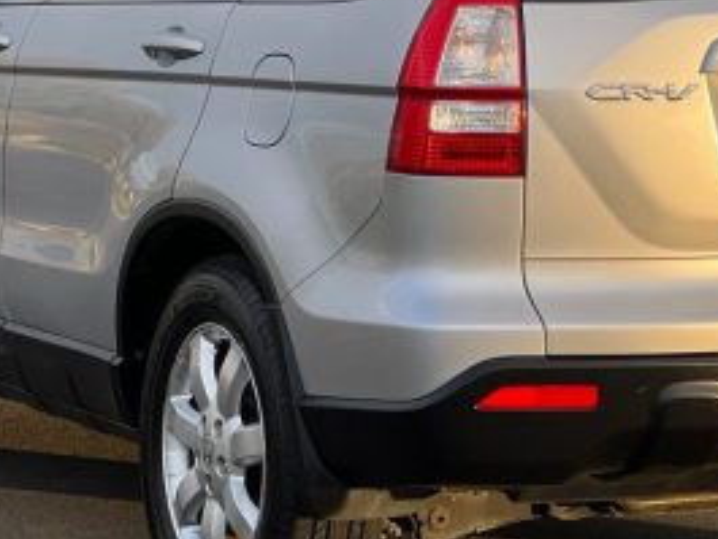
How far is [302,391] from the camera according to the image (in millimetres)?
5746

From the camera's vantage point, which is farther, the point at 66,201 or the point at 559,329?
the point at 66,201

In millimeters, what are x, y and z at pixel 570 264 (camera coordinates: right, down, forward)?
(384, -10, 5531)

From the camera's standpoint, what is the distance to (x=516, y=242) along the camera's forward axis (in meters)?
5.51

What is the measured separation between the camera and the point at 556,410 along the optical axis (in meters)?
5.46

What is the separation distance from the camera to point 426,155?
5.52 metres

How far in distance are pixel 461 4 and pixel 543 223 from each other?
1.41 feet

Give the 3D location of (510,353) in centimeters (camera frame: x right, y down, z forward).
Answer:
(27, 15, 545)

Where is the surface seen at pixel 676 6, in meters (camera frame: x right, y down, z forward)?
(0.59, -0.49, 5.60)

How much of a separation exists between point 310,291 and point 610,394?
631 mm

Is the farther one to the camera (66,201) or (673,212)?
(66,201)

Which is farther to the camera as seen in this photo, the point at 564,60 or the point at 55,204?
the point at 55,204

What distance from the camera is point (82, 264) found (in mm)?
6679

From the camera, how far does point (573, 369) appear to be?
5.45m

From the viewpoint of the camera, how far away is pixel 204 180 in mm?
6093

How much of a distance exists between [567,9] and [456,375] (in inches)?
27.9

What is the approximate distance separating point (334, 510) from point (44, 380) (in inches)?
54.0

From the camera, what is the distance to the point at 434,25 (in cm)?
557

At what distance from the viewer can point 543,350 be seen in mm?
5450

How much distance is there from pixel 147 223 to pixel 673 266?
1283 millimetres

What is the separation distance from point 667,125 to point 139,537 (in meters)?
2.22
